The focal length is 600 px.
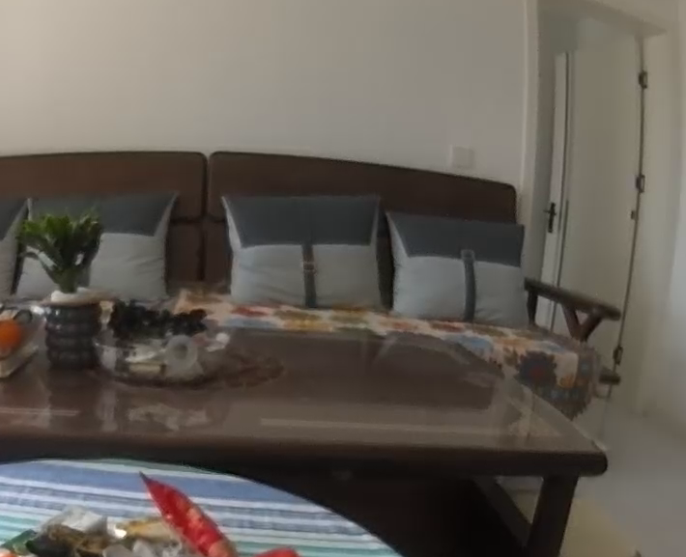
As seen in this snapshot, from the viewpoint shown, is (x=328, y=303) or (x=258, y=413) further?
(x=328, y=303)

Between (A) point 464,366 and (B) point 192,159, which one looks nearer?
(A) point 464,366

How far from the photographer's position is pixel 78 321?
3.121 ft

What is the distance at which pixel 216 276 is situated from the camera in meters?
2.279

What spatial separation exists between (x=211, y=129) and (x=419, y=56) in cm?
94.2

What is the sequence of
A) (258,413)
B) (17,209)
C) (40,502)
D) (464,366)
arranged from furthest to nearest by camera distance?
(17,209) → (464,366) → (258,413) → (40,502)

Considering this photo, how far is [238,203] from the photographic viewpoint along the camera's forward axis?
2.220m

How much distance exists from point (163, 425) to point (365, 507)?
0.508 metres

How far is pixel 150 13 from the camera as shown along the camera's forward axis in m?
2.269

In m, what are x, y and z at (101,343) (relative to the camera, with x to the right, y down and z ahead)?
(-0.395, 0.098, 0.923)

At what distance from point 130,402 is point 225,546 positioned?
1.318 feet

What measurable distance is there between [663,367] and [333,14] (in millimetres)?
2235

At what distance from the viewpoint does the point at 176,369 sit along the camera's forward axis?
90.1cm

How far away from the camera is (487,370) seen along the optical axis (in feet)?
4.080

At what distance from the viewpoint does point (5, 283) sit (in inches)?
76.75

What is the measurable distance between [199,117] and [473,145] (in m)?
1.151

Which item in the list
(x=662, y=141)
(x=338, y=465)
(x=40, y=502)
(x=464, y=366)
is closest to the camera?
(x=40, y=502)

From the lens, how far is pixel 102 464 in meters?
0.667

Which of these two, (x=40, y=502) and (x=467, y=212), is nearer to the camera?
(x=40, y=502)

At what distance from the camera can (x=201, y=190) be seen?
2285 mm

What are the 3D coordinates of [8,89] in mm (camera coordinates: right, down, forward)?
(-1353, -896, 2191)

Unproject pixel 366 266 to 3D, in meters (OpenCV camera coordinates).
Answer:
(0.090, -0.045, 2.264)

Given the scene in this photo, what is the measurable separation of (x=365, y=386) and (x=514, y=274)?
1.472 meters
